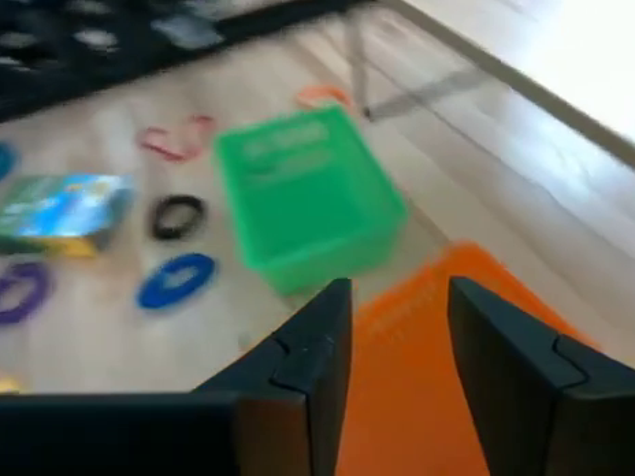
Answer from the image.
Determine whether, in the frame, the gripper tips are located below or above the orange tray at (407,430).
above
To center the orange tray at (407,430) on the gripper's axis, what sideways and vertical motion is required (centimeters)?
1.2 centimeters to the right; 14.3 centimeters down
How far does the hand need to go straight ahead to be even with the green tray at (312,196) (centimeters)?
28.4 centimeters
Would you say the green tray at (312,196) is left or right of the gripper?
left
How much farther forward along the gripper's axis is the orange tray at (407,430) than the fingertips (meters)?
0.102 meters
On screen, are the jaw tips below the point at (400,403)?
no
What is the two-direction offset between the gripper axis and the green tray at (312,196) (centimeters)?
5.9 centimeters to the left; 5.8 centimeters down
